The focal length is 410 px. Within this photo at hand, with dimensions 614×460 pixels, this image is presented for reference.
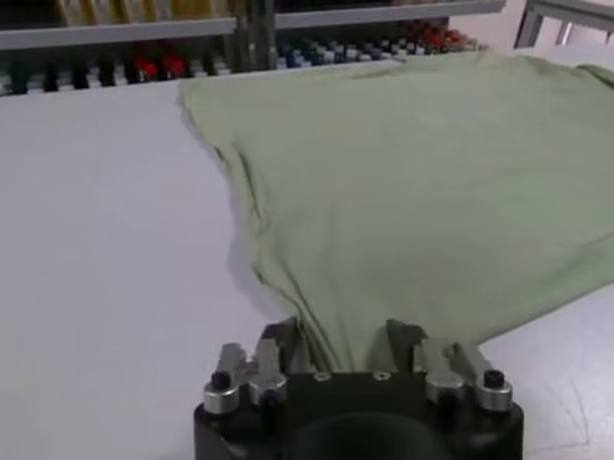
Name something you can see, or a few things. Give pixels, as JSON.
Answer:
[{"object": "fabric", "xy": [457, 189]}]

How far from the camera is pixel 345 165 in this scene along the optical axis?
361 mm

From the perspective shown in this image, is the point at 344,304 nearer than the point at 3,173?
Yes

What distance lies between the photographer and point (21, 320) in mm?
230

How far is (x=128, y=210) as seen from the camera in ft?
1.031

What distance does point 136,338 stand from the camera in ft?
0.742

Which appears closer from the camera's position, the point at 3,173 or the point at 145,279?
the point at 145,279

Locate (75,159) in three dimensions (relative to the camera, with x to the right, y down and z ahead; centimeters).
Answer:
(-20.5, -6.2, 37.1)

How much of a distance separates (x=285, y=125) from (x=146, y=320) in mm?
247

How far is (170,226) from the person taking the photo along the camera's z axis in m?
0.301

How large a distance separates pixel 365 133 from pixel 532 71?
0.336 meters

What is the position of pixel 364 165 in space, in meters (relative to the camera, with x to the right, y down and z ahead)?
(0.051, -0.056, 0.363)

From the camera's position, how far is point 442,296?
0.272 meters

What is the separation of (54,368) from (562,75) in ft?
2.180

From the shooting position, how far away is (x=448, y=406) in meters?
0.149

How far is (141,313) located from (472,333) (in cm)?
20.1

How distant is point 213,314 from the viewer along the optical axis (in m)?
0.244

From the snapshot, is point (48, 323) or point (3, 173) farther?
point (3, 173)
